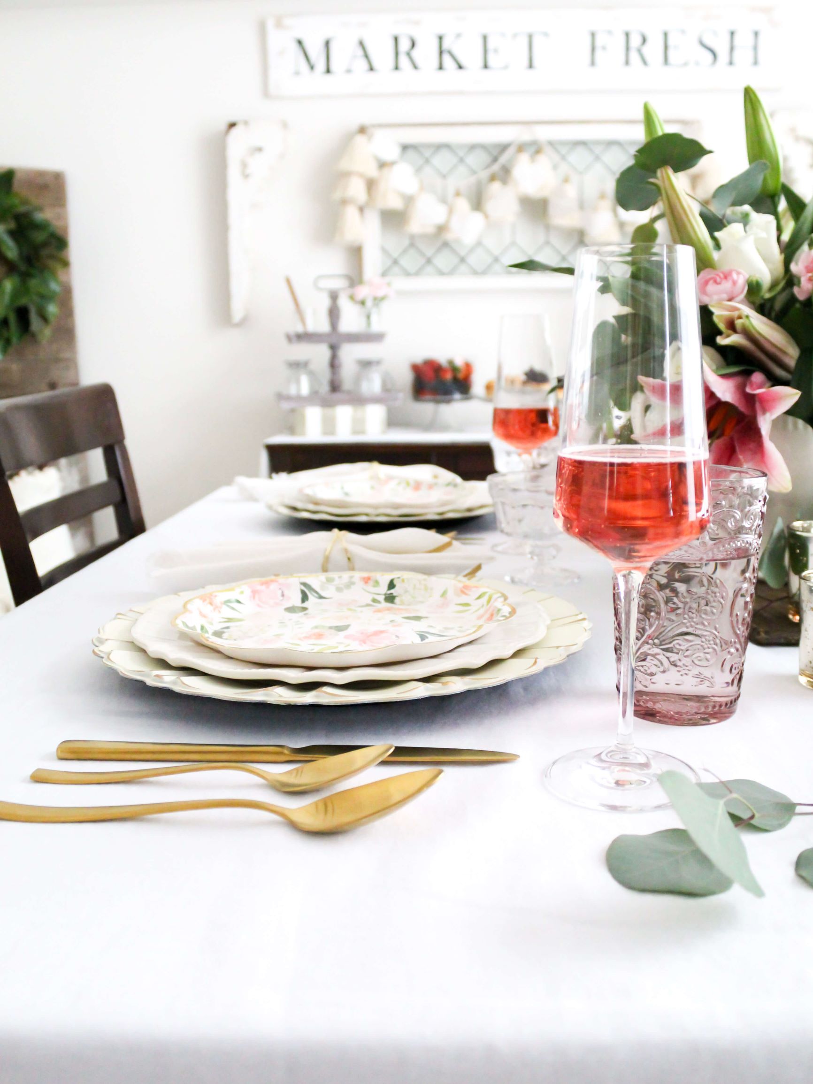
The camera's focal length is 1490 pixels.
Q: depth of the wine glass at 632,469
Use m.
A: Approx. 0.661 m
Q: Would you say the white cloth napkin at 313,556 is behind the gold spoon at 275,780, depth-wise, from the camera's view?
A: Yes
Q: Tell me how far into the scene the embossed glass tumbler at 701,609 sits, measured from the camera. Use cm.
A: Approx. 75.4 cm
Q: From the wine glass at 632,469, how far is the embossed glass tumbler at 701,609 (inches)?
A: Approx. 4.9 in
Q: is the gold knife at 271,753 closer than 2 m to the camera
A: Yes
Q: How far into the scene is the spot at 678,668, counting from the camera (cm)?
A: Approx. 75.4 cm
